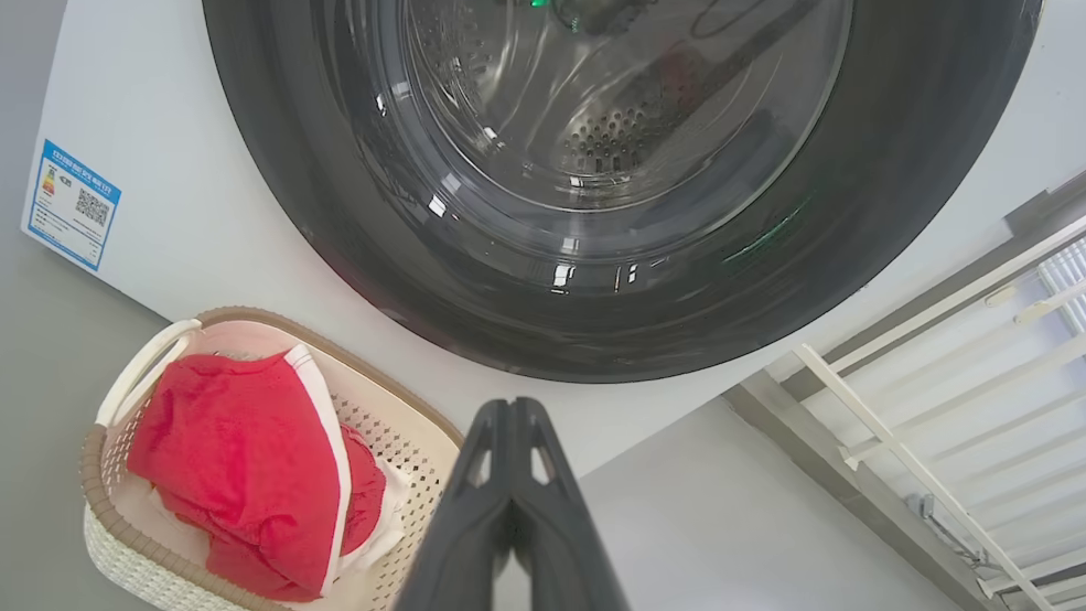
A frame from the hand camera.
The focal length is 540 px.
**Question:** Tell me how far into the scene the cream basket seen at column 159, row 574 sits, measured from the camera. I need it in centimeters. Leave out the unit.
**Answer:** 31.8

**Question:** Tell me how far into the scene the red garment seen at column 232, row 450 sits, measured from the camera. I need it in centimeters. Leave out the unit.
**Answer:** 39.6

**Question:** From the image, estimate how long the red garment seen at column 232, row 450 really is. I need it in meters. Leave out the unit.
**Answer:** 0.195

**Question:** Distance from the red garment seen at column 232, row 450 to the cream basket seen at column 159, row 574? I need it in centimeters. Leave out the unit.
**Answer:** 9.7

